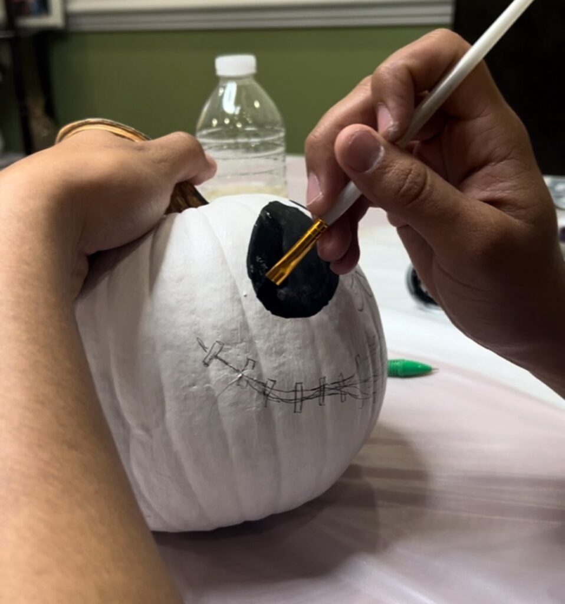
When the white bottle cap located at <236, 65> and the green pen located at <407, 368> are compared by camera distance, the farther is the white bottle cap.
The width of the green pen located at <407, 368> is 1.0 centimetres.
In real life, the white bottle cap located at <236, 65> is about 3.1 centimetres long.
